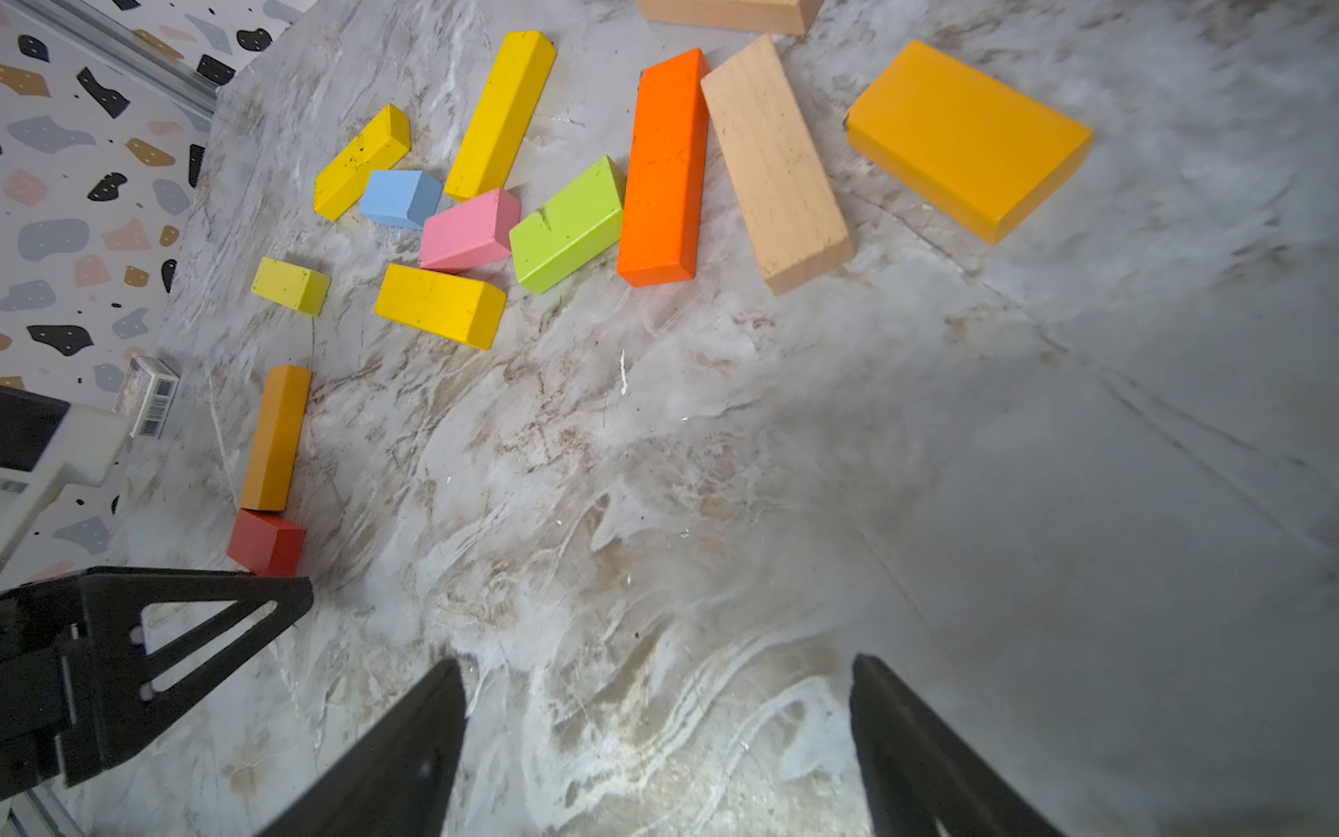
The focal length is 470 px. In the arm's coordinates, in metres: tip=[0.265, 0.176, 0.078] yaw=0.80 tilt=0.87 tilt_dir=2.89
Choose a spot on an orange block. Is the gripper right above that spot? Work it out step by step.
Orange block: pixel (662, 201)
Where the gripper would land: (765, 636)
Gap right in the picture ~ -0.027 m
Gap up in the picture ~ 0.148 m
Picture right, in the arm's axes = (cos(yaw), sin(yaw)) = (cos(0.80), sin(0.80)) = (0.697, 0.717)
Picture up, in the arm's axes = (-sin(yaw), cos(yaw)) = (-0.717, 0.697)
Move = gap right * picture right + gap up * picture up = -0.027 * (0.697, 0.717) + 0.148 * (-0.717, 0.697) = (-0.125, 0.084) m
Goal = tip + move = (0.265, 0.176) + (-0.125, 0.084) = (0.140, 0.260) m
Distance to move = sqrt((-0.125)**2 + 0.084**2) = 0.151 m
Lined up (within 0.02 m)? 0.151 >= 0.02, so no
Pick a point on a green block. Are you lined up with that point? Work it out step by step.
Green block: pixel (574, 228)
Where the gripper would land: (765, 636)
Gap right in the picture ~ -0.071 m
Gap up in the picture ~ 0.152 m
Picture right, in the arm's axes = (cos(yaw), sin(yaw)) = (cos(0.80), sin(0.80)) = (0.697, 0.717)
Picture up, in the arm's axes = (-sin(yaw), cos(yaw)) = (-0.717, 0.697)
Move = gap right * picture right + gap up * picture up = -0.071 * (0.697, 0.717) + 0.152 * (-0.717, 0.697) = (-0.158, 0.055) m
Goal = tip + move = (0.265, 0.176) + (-0.158, 0.055) = (0.107, 0.231) m
Distance to move = sqrt((-0.158)**2 + 0.055**2) = 0.167 m
Lined up (within 0.02 m)? 0.167 >= 0.02, so no
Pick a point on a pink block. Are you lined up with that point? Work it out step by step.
Pink block: pixel (467, 234)
Where the gripper would land: (765, 636)
Gap right in the picture ~ -0.141 m
Gap up in the picture ~ 0.171 m
Picture right, in the arm's axes = (cos(yaw), sin(yaw)) = (cos(0.80), sin(0.80)) = (0.697, 0.717)
Picture up, in the arm's axes = (-sin(yaw), cos(yaw)) = (-0.717, 0.697)
Move = gap right * picture right + gap up * picture up = -0.141 * (0.697, 0.717) + 0.171 * (-0.717, 0.697) = (-0.221, 0.018) m
Goal = tip + move = (0.265, 0.176) + (-0.221, 0.018) = (0.044, 0.194) m
Distance to move = sqrt((-0.221)**2 + 0.018**2) = 0.222 m
Lined up (within 0.02 m)? 0.222 >= 0.02, so no
